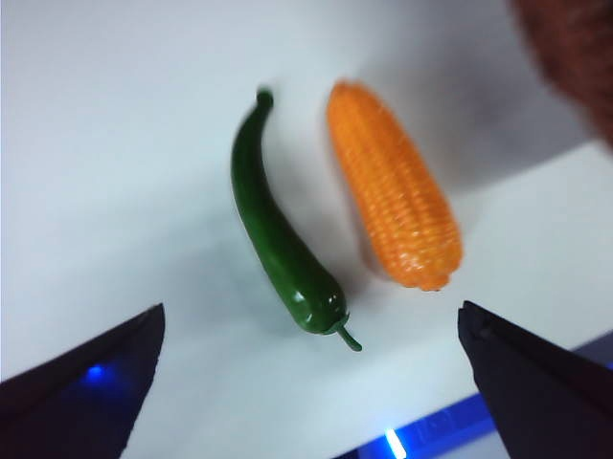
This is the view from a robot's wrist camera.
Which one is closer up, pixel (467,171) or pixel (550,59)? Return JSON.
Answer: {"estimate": "pixel (550,59)"}
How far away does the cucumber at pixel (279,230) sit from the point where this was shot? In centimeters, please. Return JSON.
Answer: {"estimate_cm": 23.9}
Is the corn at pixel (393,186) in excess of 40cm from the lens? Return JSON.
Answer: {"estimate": false}
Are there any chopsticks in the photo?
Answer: No, there aren't any.
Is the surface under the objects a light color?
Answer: Yes, it's white.
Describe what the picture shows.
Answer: A long dark green pepper-like vegetable and an orange ear of corn lie side by side on a white surface, with dark gripper fingers at the lower edges and a blurry brown object at the top right.
